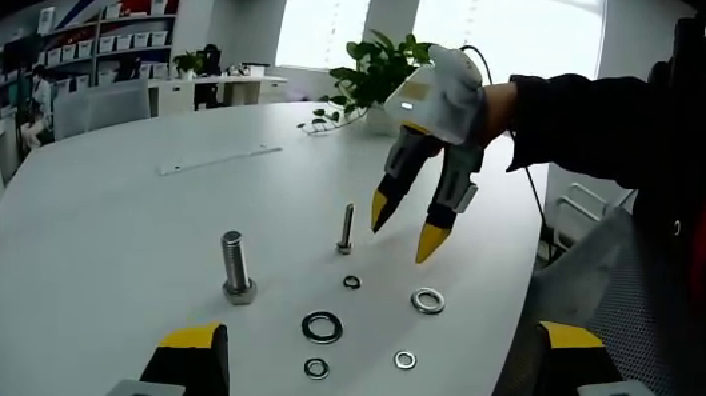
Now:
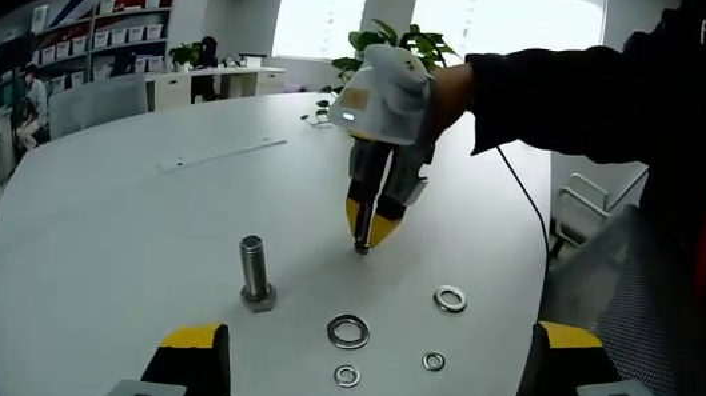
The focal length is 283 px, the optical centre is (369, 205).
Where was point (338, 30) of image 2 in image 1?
[339, 40]
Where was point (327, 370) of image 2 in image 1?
[299, 363]
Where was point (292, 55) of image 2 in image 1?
[295, 65]
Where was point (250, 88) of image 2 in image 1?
[252, 97]
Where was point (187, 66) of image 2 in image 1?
[191, 73]
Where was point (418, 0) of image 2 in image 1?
[419, 11]
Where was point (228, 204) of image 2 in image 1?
[220, 206]
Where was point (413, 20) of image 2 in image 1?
[412, 31]
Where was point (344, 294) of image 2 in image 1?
[324, 291]
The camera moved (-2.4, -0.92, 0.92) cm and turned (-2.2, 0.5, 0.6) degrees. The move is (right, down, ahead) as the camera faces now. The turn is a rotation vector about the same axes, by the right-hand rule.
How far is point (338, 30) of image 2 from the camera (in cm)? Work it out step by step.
Same point in image 1: (339, 40)
Lens distortion: too large to triangulate
Estimated depth ≈ 293.0 cm
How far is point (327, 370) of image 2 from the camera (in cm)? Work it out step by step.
Same point in image 1: (299, 363)
Lens distortion: too large to triangulate
Estimated depth ≈ 18.7 cm
